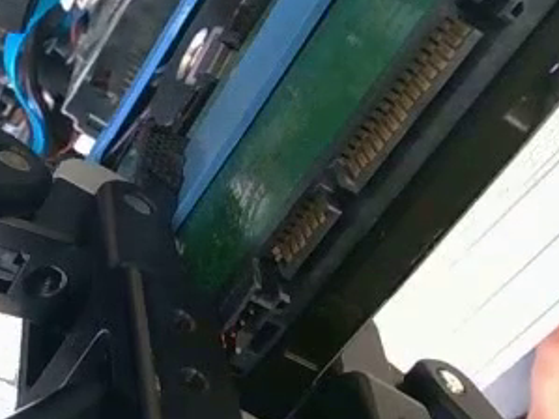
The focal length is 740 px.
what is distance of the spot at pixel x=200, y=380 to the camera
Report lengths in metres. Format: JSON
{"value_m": 0.082}
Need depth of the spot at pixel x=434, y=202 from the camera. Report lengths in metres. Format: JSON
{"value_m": 0.099}
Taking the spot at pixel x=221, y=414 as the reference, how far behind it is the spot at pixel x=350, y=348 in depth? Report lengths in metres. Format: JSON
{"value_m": 0.036}
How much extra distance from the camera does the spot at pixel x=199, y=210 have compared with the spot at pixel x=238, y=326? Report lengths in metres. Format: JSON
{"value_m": 0.021}
